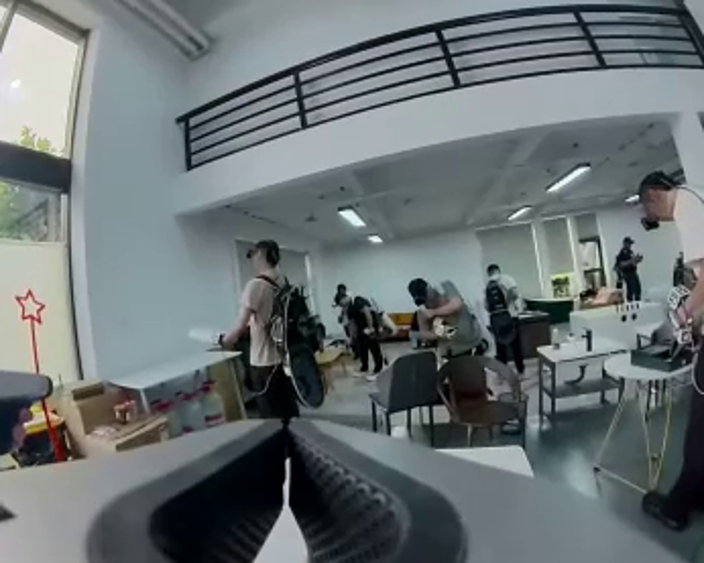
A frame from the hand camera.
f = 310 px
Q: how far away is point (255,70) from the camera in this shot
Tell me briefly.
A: 307 cm, roughly.
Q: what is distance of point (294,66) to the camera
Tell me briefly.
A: About 296 cm from the camera.
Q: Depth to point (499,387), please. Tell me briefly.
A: Looks like 294 cm.
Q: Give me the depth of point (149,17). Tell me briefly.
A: Depth: 247 cm.
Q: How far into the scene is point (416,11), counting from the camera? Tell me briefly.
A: Estimated at 266 cm.
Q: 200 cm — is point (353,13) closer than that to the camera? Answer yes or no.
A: No
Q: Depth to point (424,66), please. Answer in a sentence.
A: It's about 267 cm away.
